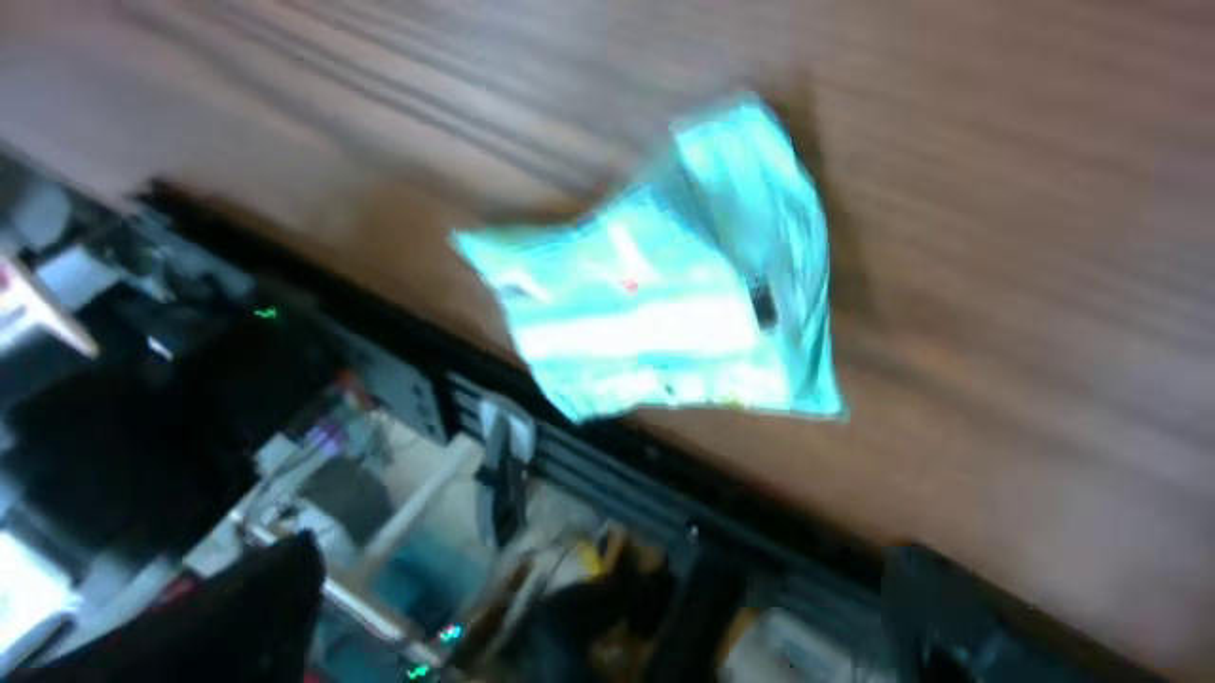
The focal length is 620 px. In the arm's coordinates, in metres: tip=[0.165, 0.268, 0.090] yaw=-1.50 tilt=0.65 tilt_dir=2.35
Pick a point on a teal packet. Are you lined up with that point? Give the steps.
Teal packet: pixel (665, 295)
Spot straight below the gripper: (770, 278)
Gap right in the picture ≈ -0.024 m
Gap up in the picture ≈ -0.014 m
Picture right, in the arm's axes = (cos(yaw), sin(yaw)) = (cos(-1.50), sin(-1.50)) = (0.071, -0.997)
Picture up, in the arm's axes = (-sin(yaw), cos(yaw)) = (0.997, 0.071)
Move = gap right × picture right + gap up × picture up = -0.024 × (0.071, -0.997) + (-0.014) × (0.997, 0.071) = (-0.016, 0.023) m
New position = tip + move = (0.165, 0.268) + (-0.016, 0.023) = (0.149, 0.291) m
Length of the move = √((-0.016)² + 0.023²) = 0.028 m
Lined up (within 0.02 m)? 0.028 ≥ 0.02, so no
